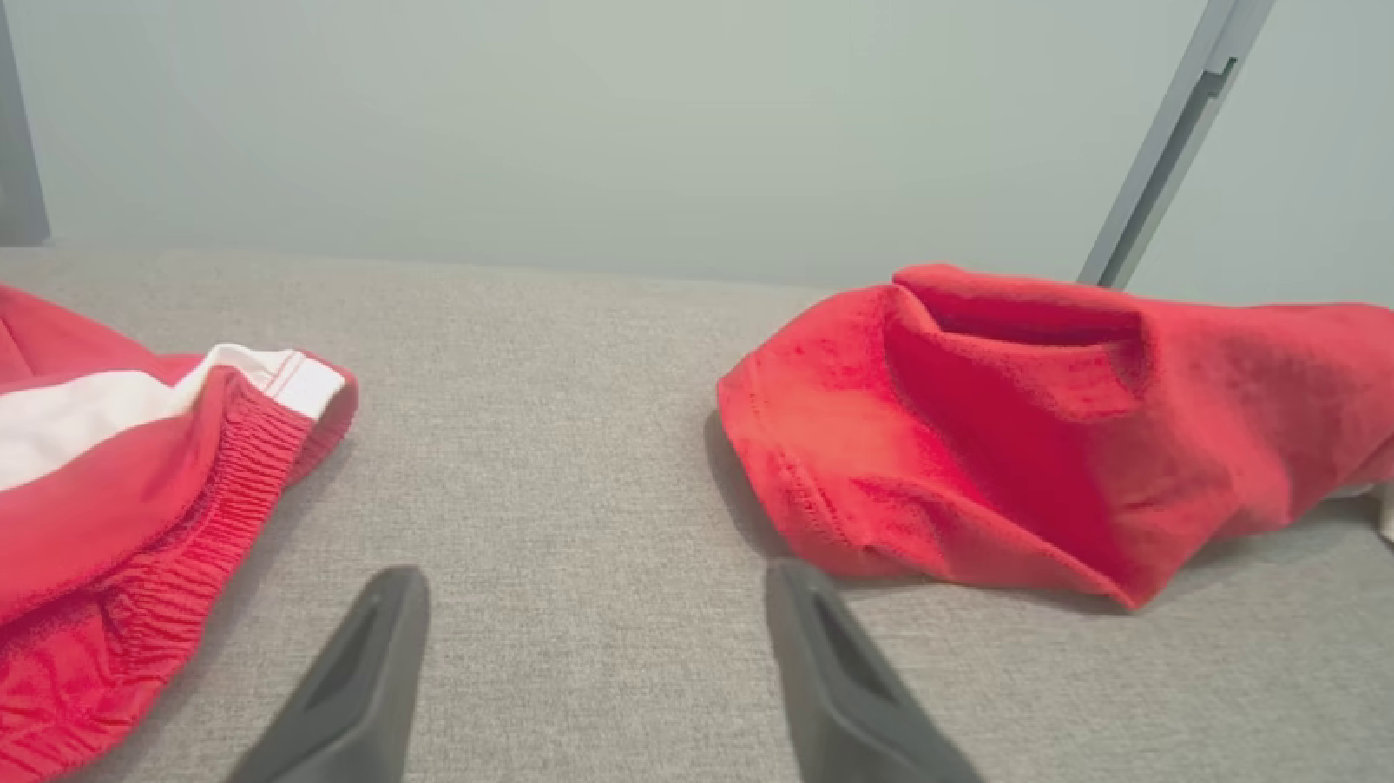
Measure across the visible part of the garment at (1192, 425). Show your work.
Physical span ≈ 7.8 cm
Endpoints: (1180, 566), (1203, 306)
Span in the image = √((1203 − 1180)² + (566 − 306)²) = 261 px
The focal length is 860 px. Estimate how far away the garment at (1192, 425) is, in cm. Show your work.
Depth = focal length × physical span / span in the image = 860 × 7.8 / 261 = 25.7 cm
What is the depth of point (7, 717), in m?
0.175
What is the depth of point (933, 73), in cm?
70.7
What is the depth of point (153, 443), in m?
0.207
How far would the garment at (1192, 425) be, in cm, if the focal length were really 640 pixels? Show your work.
Depth = focal length × physical span / span in the image = 640 × 7.8 / 261 = 19.1 cm
